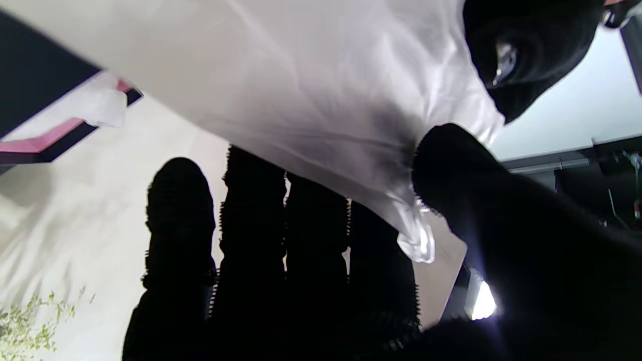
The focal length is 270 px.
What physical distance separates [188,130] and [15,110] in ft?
1.393

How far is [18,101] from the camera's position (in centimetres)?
19.0

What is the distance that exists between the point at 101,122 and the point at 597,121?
2889mm

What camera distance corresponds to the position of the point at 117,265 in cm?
51.2

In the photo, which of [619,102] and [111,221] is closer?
[111,221]

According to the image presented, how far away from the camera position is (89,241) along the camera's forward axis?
49.1cm

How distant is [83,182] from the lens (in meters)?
0.494

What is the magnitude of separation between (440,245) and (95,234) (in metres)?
1.017

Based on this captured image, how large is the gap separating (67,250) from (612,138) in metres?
3.209

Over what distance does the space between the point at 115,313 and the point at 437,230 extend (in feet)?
3.210

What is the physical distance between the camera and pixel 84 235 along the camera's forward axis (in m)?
0.488

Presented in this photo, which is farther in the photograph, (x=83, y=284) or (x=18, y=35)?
(x=83, y=284)

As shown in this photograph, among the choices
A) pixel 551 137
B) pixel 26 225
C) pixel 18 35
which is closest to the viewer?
pixel 18 35

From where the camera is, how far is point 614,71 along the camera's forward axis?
1.629 meters

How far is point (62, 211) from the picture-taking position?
18.62 inches

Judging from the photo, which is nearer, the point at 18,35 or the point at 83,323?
the point at 18,35

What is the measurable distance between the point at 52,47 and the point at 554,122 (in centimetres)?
282.1

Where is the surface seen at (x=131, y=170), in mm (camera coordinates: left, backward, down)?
(356, -539, -17)

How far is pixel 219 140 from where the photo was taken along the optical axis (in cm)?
64.1

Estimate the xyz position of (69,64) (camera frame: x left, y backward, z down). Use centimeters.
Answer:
(17.9, -20.0, -8.5)

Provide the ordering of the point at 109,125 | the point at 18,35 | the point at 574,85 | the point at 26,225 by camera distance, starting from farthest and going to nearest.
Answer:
1. the point at 574,85
2. the point at 26,225
3. the point at 109,125
4. the point at 18,35

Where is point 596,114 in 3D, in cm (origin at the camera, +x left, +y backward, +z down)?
(-204.2, -192.7, -46.7)

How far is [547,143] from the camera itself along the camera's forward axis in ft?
7.550
